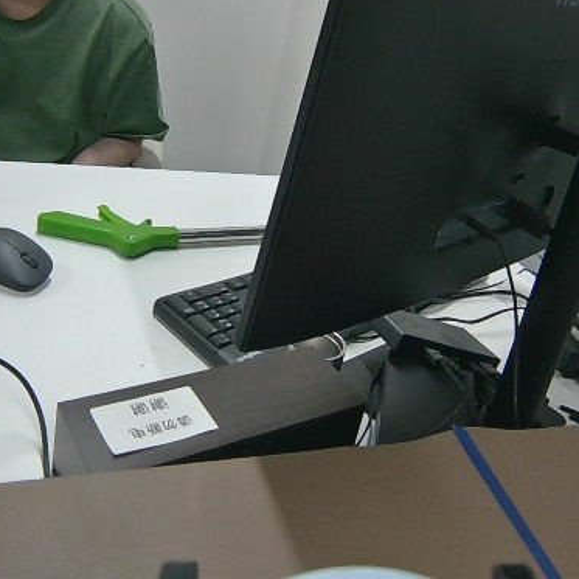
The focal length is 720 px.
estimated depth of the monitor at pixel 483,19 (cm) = 47.2
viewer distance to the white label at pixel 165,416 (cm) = 51.9
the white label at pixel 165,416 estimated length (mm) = 77
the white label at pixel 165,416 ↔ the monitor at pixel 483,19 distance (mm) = 354
